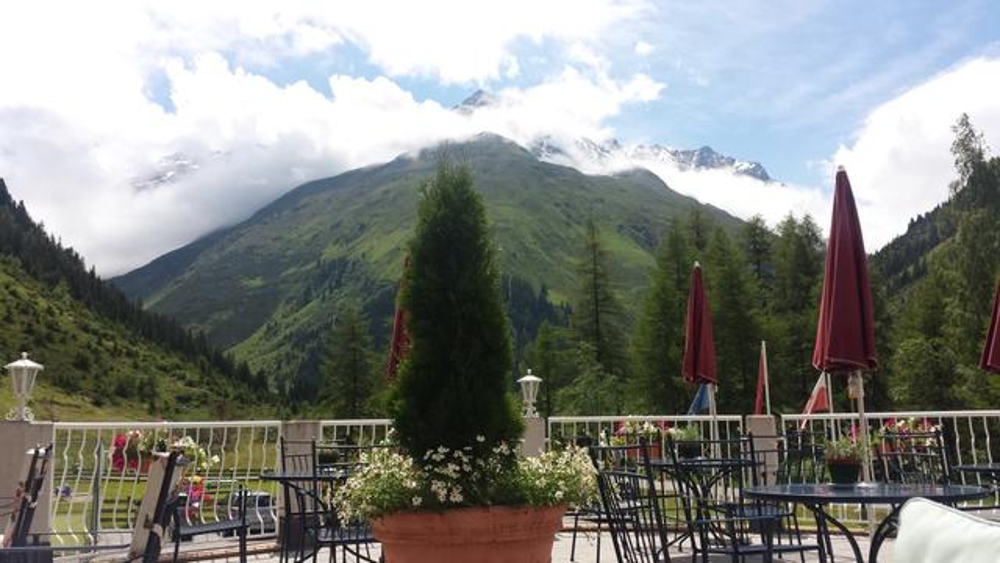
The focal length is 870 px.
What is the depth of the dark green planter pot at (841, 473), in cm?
518.0
